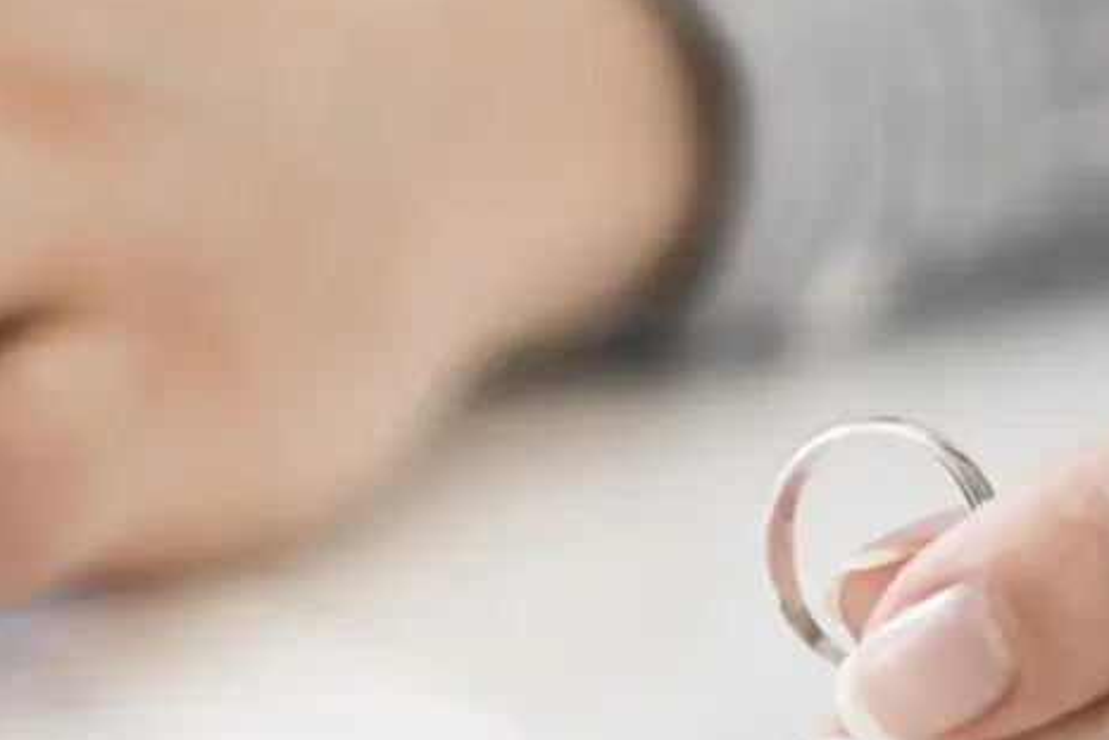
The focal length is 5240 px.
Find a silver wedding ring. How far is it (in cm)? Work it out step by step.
Position in the image: (800, 486)
Opposite edges: (777, 605), (926, 427)
Size in pixels = √((926 - 777)² + (605 - 427)²) = 232 px
Actual size ≈ 1.9 cm
Distance from the camera = focal length × actual size / size in pixels = 5240 × 1.9 / 232 = 42.9 cm
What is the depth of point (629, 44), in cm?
57.6
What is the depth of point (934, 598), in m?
0.40
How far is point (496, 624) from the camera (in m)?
0.51
